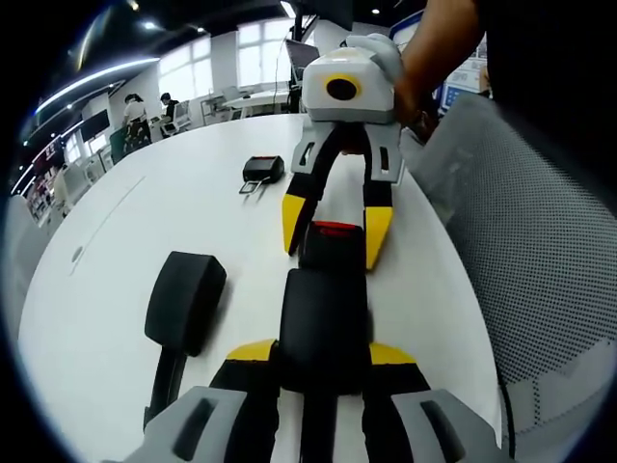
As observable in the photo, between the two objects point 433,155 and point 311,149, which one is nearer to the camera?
point 311,149

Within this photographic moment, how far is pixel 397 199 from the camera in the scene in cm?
23.7

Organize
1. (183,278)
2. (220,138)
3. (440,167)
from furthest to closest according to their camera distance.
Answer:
(220,138) → (440,167) → (183,278)

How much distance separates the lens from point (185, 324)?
0.104 meters

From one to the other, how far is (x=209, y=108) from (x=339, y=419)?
207.65 inches

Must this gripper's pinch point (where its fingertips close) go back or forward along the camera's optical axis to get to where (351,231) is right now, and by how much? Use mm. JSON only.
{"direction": "forward", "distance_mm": 39}

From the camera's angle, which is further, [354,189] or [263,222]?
[354,189]

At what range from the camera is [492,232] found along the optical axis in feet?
0.503

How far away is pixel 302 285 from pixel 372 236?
0.067 meters

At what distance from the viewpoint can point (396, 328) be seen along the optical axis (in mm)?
130

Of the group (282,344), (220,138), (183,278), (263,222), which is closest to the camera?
(282,344)

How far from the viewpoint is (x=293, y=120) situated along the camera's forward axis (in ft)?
1.778

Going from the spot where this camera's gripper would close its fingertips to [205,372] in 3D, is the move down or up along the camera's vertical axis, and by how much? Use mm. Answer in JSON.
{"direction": "down", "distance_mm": 27}

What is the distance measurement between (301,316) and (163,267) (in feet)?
0.381

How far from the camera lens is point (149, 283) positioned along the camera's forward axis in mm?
148

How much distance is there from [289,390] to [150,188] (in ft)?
1.332

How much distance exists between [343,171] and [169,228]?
0.823 feet

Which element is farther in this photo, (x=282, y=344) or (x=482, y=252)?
(x=482, y=252)

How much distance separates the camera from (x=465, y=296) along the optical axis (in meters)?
0.144

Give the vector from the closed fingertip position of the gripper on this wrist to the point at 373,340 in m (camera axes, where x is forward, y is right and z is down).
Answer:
(0.010, 0.034, 0.005)

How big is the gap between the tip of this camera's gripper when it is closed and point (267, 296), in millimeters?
56

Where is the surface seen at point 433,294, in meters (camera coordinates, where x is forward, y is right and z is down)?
(0.148, 0.096, 0.040)

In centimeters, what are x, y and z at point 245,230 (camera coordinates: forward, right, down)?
(19.7, -7.3, -1.7)

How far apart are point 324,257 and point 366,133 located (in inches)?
4.53

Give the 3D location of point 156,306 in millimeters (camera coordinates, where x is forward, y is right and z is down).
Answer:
(107, -115, 43)

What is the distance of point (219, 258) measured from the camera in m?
0.171

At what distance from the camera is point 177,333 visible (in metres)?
0.100
